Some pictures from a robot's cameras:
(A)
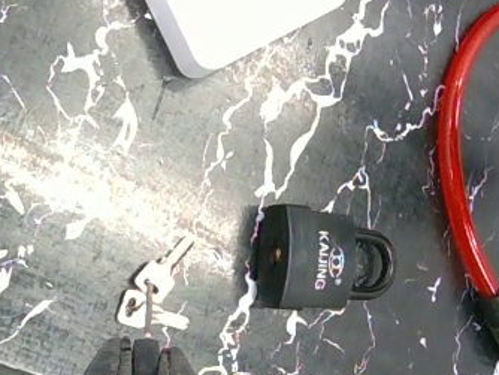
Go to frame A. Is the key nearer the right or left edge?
left
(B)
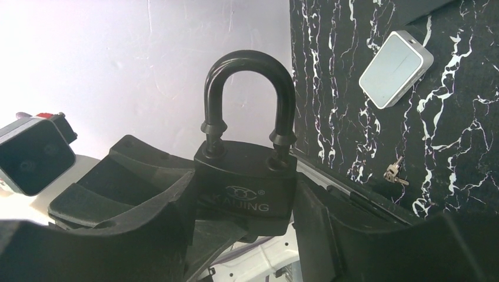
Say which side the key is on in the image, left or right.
right
